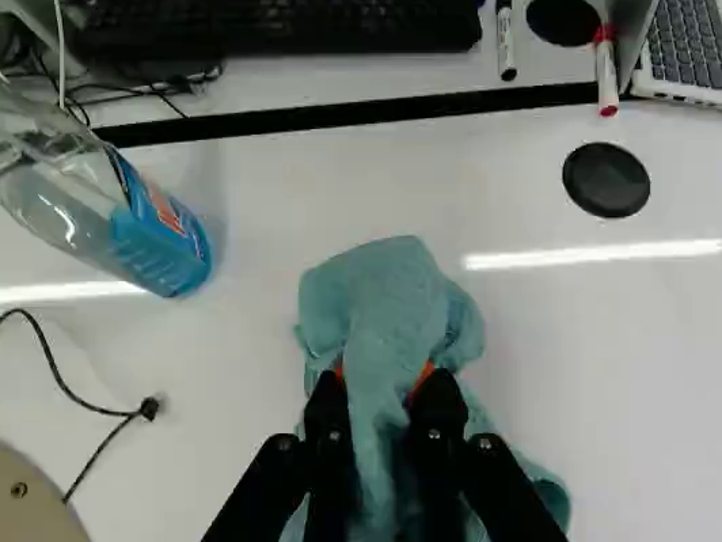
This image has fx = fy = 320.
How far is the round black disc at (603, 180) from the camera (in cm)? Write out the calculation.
Real span: about 9.0 cm
Edges: (563, 180), (649, 180)
Span in the image = 649 - 563 = 86 px
Depth = focal length * real span / span in the image = 320 * 9.0 / 86 = 33.5 cm
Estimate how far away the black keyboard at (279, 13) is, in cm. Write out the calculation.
Real span: about 42.7 cm
Edges: (89, 20), (477, 7)
Span in the image = sqrt((477 - 89)^2 + (20 - 7)^2) = 388 px
Depth = focal length * real span / span in the image = 320 * 42.7 / 388 = 35.2 cm
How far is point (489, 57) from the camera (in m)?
0.367
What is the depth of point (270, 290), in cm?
31.1
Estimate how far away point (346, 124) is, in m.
0.359
